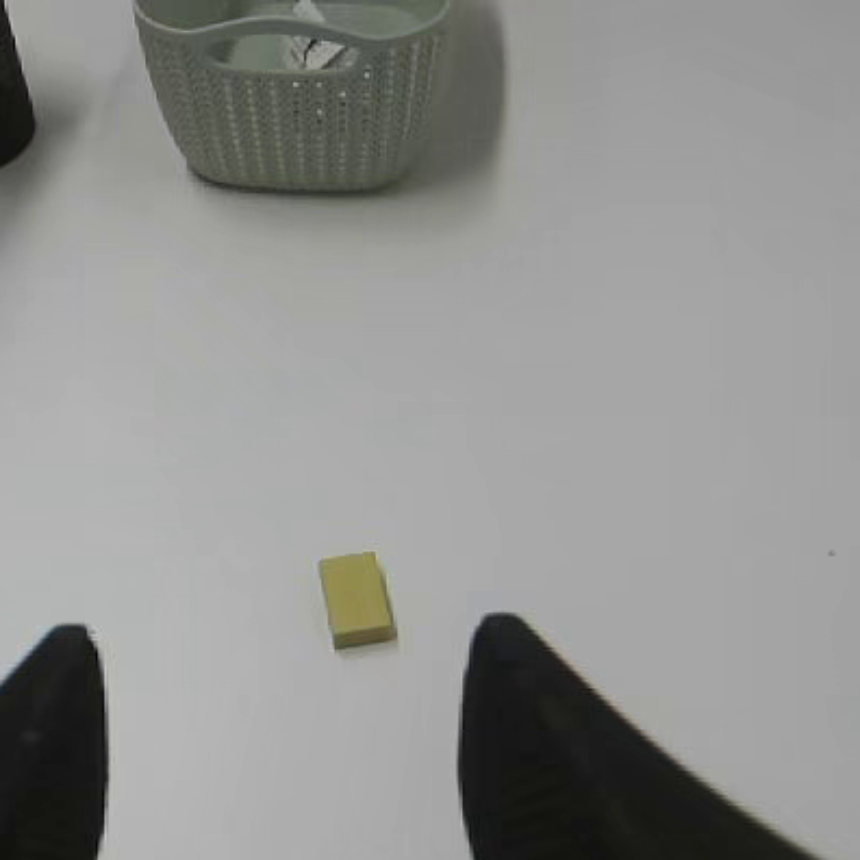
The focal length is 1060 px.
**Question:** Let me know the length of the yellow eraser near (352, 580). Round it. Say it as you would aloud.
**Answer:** Three centimetres

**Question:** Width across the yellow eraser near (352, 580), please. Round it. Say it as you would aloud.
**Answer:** Two centimetres

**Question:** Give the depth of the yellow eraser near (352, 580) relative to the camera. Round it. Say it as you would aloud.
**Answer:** Thirty-eight centimetres

